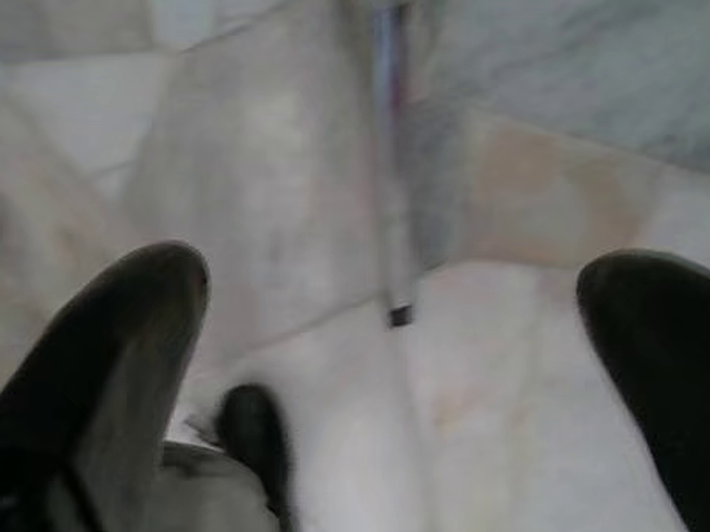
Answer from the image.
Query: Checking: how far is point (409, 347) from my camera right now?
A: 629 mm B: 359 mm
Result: A: 629 mm
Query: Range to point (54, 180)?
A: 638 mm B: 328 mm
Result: A: 638 mm
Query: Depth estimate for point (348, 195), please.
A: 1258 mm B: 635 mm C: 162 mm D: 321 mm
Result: B: 635 mm
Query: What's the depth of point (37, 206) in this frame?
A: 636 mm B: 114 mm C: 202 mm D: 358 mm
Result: A: 636 mm
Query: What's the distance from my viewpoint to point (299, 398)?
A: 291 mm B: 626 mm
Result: B: 626 mm
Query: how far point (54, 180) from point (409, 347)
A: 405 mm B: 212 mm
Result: A: 405 mm
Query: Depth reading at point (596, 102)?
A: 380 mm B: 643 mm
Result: B: 643 mm
